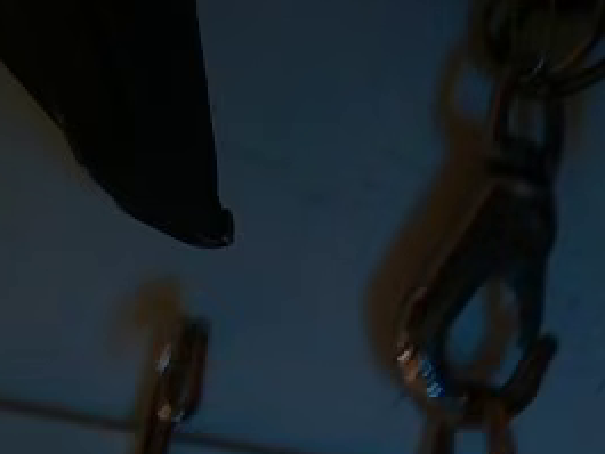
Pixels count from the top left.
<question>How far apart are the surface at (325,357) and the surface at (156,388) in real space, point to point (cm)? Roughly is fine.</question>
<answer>around 3 cm</answer>
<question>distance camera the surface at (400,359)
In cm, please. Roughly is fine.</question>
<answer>around 15 cm</answer>
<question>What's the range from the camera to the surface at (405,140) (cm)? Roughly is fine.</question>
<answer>around 15 cm</answer>
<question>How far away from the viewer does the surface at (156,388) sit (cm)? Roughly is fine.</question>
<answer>around 13 cm</answer>
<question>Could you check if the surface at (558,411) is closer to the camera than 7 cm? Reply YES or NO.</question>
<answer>NO</answer>
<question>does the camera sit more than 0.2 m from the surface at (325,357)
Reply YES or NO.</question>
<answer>NO</answer>
